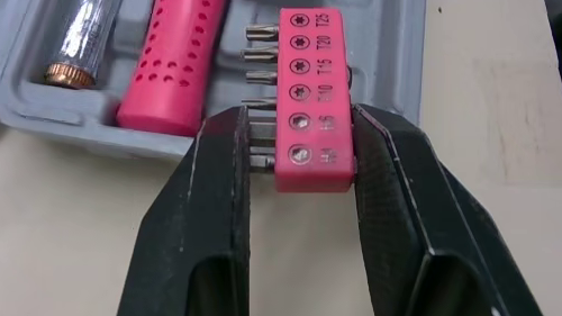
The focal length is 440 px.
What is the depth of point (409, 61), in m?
0.12
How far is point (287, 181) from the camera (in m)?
0.09
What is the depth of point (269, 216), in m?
0.12
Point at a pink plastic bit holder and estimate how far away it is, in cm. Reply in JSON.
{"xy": [311, 101], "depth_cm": 9.8}
